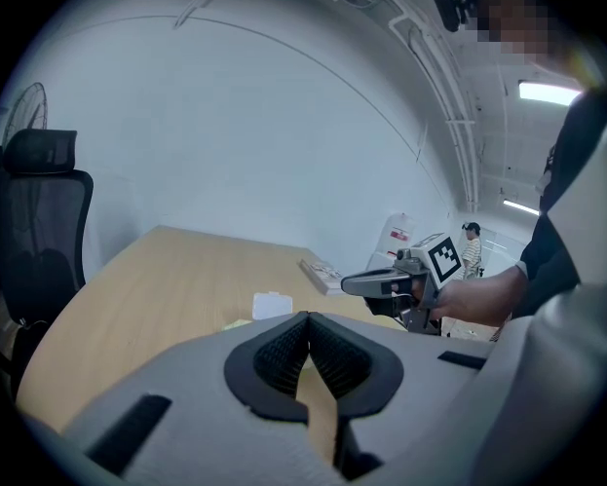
Work out whether the surface at <303, 291> or the surface at <434, 206> is the more distant one. surface at <434, 206>
From the camera's point of view, is the surface at <338, 207> or the surface at <232, 297> farther away? surface at <338, 207>
Find the real distance, not the image one, between the surface at <434, 206> and the surface at <405, 193>. In cm, please. 122.9
